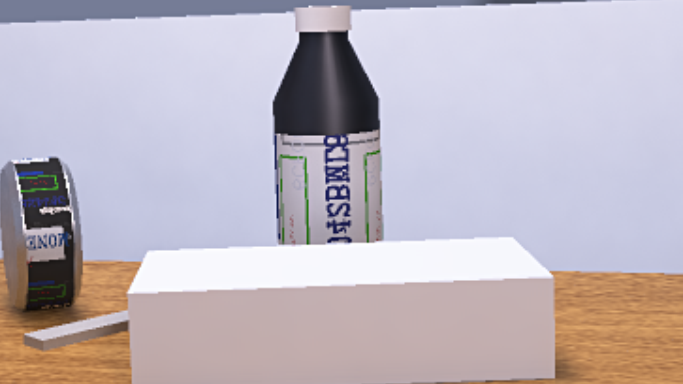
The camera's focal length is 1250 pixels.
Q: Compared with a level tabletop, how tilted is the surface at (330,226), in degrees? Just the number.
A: 90
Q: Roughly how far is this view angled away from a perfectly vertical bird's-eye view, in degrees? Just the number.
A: 81
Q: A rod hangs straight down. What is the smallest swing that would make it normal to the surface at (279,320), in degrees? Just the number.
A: 90
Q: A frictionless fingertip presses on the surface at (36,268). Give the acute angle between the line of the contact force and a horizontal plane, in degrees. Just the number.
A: 16
